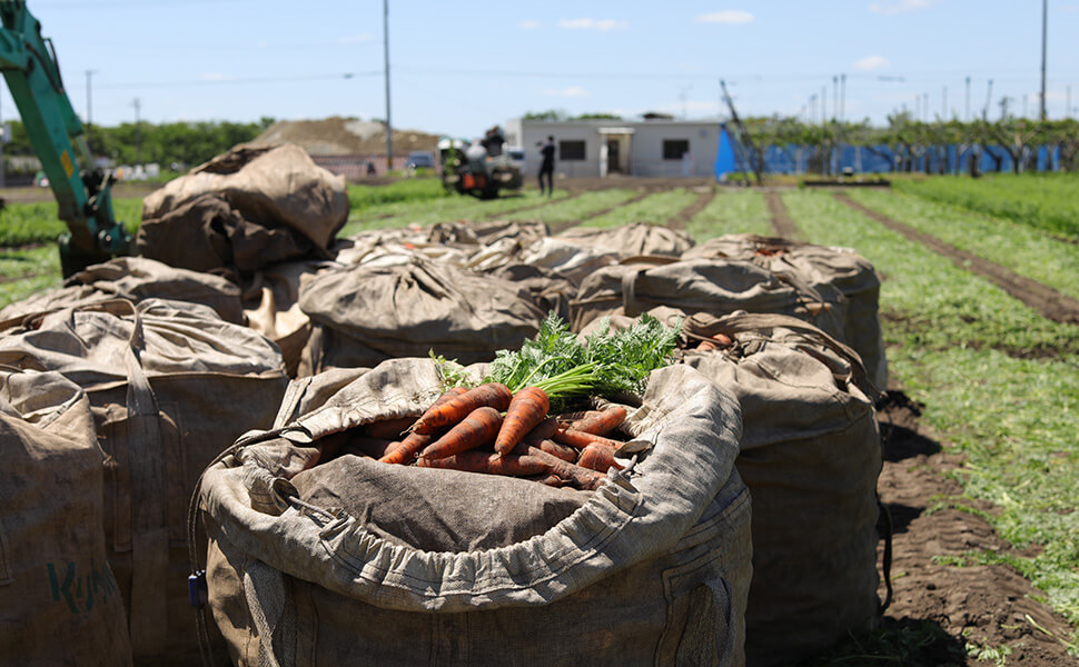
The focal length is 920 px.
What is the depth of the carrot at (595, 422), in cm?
257.0
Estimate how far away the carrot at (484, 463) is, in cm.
233.6
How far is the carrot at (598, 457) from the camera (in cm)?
232.0
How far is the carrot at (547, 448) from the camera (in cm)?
243.6
